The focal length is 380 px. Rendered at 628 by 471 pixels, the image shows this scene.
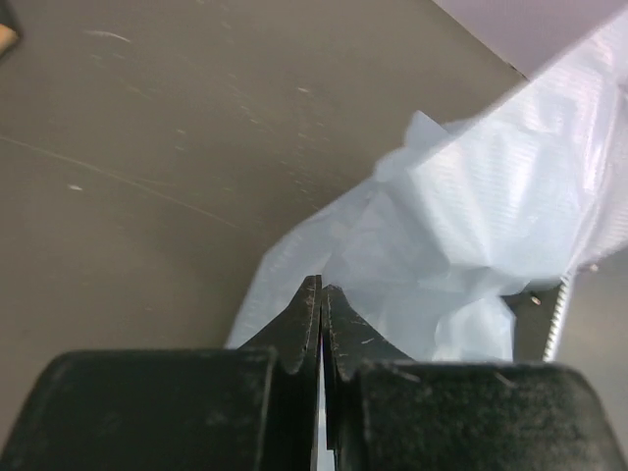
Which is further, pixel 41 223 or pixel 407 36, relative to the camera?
pixel 407 36

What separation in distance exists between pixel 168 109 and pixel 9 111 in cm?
13.7

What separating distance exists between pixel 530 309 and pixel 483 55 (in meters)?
0.417

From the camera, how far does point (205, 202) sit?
1.257 feet

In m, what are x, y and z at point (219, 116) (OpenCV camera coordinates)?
(-0.110, -0.132, 0.420)

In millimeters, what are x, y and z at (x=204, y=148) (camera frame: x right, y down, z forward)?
(-120, -92, 402)

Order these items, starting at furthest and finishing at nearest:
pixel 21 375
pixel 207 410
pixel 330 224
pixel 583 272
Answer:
1. pixel 583 272
2. pixel 330 224
3. pixel 21 375
4. pixel 207 410

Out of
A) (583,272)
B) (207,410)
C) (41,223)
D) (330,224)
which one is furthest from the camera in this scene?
(583,272)

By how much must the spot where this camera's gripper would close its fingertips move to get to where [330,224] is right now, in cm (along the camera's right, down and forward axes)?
(1.1, -3.2, 26.8)

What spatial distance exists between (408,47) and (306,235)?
1.163 feet

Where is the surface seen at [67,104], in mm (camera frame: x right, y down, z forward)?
(-244, -127, 367)

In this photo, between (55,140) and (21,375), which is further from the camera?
(55,140)

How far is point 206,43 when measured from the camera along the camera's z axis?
445mm

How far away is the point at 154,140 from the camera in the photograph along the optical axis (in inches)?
15.18

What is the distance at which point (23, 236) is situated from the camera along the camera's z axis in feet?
1.044

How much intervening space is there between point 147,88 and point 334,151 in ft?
0.702

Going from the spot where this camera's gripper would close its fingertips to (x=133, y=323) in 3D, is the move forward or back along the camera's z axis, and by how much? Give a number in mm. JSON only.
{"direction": "forward", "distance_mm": 177}

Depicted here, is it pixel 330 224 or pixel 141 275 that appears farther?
pixel 330 224

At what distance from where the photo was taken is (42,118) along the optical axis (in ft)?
1.164

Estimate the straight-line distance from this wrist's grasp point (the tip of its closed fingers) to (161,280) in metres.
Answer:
0.244

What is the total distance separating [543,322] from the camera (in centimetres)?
47.8

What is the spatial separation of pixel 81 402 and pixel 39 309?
0.346 meters

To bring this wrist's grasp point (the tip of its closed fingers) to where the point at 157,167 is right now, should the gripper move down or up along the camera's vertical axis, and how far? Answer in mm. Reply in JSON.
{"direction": "up", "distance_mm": 87}

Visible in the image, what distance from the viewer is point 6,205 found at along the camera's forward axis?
322 mm

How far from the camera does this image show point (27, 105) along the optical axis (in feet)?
1.161

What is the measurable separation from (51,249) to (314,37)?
39.9 cm

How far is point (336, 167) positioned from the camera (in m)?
0.451
